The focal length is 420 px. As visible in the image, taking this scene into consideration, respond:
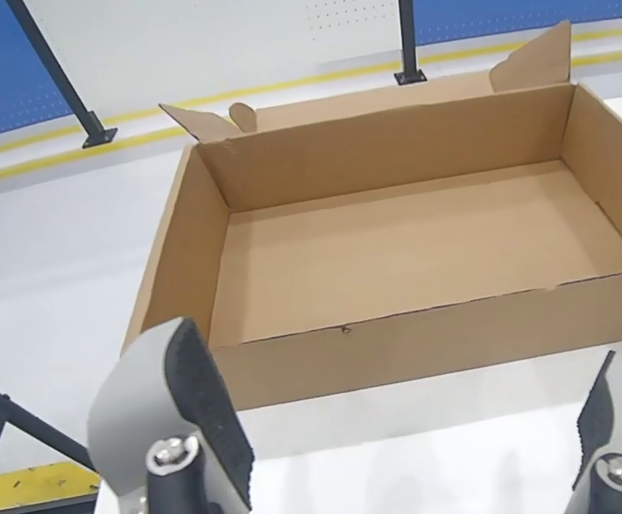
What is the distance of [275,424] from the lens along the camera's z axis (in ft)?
0.770

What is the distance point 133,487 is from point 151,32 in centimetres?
179.2

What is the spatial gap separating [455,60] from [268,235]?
5.354 feet

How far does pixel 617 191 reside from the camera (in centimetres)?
29.2

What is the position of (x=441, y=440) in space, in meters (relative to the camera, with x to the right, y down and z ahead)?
(0.069, 0.097, 0.205)

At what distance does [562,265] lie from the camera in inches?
10.89

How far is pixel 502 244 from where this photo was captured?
30.4 centimetres

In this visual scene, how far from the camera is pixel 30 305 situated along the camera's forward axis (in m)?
1.259

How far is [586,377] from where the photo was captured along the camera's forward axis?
0.698ft

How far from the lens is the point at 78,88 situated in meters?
1.710

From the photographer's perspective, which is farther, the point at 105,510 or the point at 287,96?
the point at 287,96

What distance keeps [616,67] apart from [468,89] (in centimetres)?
157.3

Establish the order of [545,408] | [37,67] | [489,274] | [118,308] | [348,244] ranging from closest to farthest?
1. [545,408]
2. [489,274]
3. [348,244]
4. [118,308]
5. [37,67]

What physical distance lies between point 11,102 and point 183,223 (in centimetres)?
179.9

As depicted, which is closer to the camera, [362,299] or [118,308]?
[362,299]

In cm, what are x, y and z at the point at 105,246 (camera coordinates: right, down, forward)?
(-62.2, -2.8, 139.0)

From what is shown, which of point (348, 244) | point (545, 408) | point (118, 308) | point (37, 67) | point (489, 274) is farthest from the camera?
point (37, 67)

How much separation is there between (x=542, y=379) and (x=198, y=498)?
0.212 m

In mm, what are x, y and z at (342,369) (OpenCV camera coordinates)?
(17, 61, 225)

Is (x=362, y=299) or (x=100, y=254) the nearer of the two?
(x=362, y=299)

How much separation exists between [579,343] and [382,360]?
0.395 ft

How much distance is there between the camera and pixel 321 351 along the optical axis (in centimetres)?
21.3

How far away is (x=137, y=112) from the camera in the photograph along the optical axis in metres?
1.789
